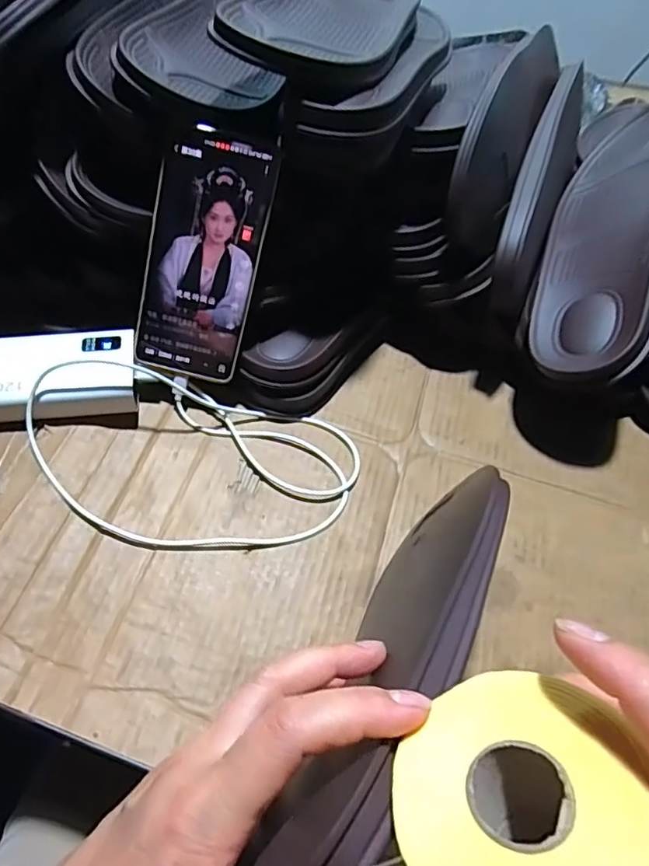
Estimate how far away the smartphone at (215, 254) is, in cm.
39.1
